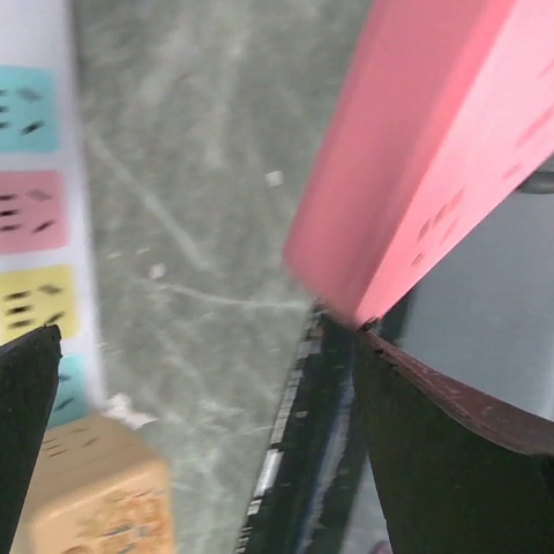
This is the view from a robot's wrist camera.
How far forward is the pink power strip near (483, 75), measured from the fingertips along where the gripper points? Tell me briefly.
Around 15 millimetres to go.

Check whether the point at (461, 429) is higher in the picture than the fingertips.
No.

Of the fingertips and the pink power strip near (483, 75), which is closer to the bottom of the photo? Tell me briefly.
The fingertips are nearer the bottom of the photo than the pink power strip near (483, 75).

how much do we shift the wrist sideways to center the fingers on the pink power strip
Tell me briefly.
For the pink power strip: 58 millimetres to the right.

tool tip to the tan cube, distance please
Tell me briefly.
The fingertips are 84 millimetres from the tan cube.

